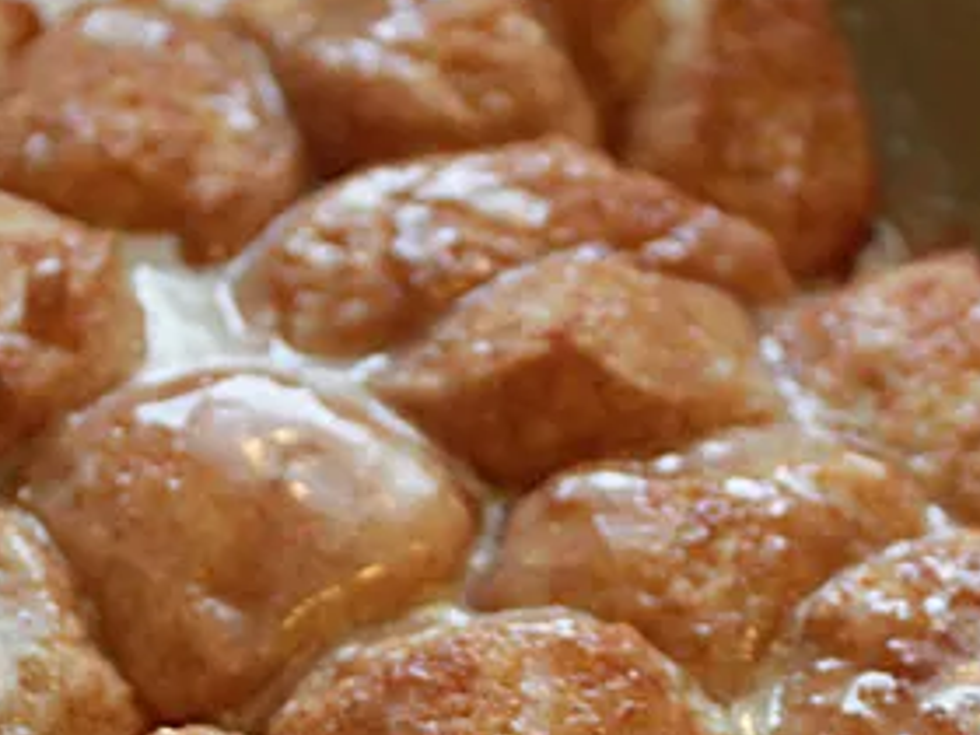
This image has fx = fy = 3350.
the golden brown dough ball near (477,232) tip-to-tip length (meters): 0.048
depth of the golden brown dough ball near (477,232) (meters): 0.308
